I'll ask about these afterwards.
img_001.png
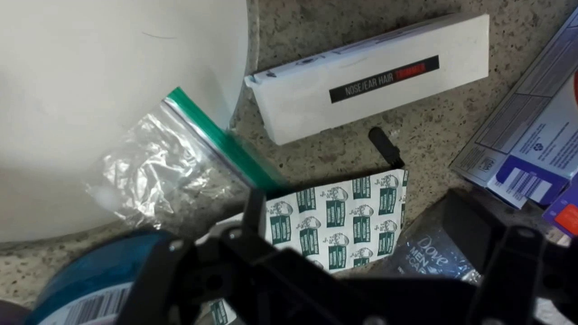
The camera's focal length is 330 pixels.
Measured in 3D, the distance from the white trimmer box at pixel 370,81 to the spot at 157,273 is 16.4 centimetres.
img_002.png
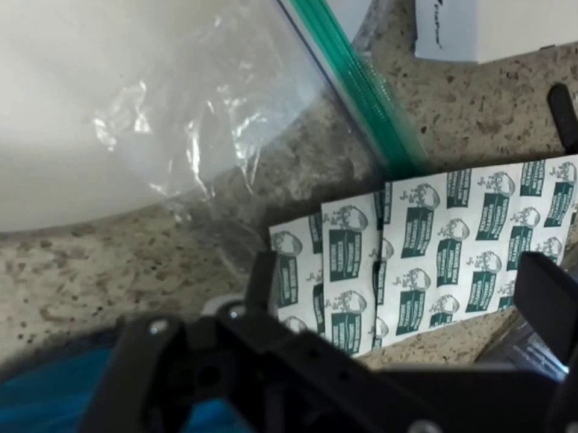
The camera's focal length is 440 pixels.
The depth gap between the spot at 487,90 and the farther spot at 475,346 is 7.0 centimetres.
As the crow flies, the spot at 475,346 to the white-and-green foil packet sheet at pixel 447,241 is 10.0 centimetres.
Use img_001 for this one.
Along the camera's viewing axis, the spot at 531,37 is 27.4 centimetres out.
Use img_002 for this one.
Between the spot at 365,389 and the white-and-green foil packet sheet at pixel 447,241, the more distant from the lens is the white-and-green foil packet sheet at pixel 447,241.
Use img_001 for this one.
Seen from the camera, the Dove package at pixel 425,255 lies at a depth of 29.4 centimetres.
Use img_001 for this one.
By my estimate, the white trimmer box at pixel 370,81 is 20.6 centimetres from the camera.
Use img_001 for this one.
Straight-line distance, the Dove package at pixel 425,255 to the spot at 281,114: 19.1 centimetres.
